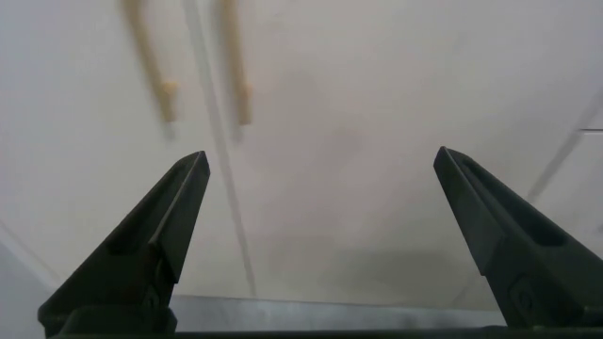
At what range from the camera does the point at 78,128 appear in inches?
13.97

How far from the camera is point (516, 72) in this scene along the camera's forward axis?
29.3 centimetres

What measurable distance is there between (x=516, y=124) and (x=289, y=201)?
0.943 ft

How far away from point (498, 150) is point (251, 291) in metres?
0.52

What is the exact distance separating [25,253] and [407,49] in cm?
70.5

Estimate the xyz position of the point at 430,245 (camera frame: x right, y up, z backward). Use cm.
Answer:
(20.5, -11.6, -49.6)

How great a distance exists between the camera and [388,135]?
349mm

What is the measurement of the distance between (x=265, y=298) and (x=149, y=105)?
482mm

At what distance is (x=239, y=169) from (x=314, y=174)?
0.10 metres

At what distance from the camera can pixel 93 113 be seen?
34.0 cm

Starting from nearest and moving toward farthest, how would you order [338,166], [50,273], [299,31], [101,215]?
[299,31] → [338,166] → [101,215] → [50,273]

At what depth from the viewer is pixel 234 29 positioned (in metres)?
0.28

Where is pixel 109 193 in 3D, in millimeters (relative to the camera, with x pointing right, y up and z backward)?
(-275, -28, -432)

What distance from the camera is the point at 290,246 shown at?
0.51 metres

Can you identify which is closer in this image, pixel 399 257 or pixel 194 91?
pixel 194 91

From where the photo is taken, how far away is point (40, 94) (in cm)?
32.5

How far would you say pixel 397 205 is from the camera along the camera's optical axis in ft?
1.42

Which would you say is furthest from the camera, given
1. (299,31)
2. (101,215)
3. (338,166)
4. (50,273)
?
(50,273)

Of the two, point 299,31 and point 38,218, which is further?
point 38,218

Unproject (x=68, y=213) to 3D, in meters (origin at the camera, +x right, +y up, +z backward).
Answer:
(-0.362, -0.061, -0.465)

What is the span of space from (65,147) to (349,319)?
2.216ft

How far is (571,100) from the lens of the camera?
309 millimetres

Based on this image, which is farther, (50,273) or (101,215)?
(50,273)
